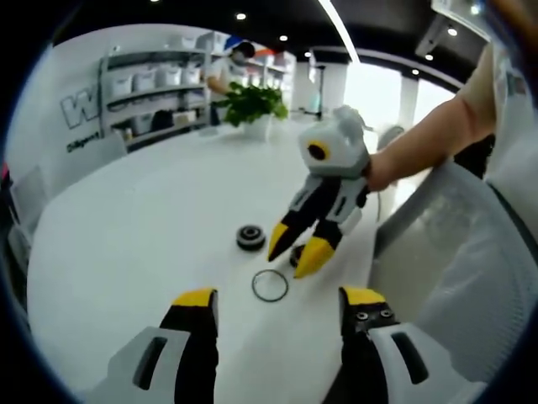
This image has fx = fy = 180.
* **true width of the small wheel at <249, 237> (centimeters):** 4.1
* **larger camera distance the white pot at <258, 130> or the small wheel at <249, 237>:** white pot
